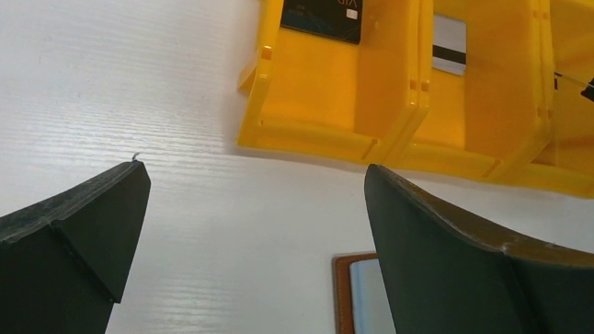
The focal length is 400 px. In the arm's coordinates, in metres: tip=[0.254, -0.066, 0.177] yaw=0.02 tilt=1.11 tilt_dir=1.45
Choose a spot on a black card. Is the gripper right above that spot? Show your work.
Black card: at (323, 5)
Spot straight below the gripper: (202, 189)
Error right in the image ≈ 0.101 m
Error up in the image ≈ 0.167 m
Image right, in the arm's axes = (cos(yaw), sin(yaw)) = (cos(0.02), sin(0.02)) = (1.000, 0.020)
Image up, in the arm's axes = (-sin(yaw), cos(yaw)) = (-0.020, 1.000)
Move = error right × image right + error up × image up = 0.101 × (1.000, 0.020) + 0.167 × (-0.020, 1.000) = (0.098, 0.169) m
New position = tip + move = (0.254, -0.066) + (0.098, 0.169) = (0.352, 0.103) m
Distance to move = √(0.098² + 0.169²) = 0.195 m
Lined up (within 0.02 m)? 0.195 ≥ 0.02, so no
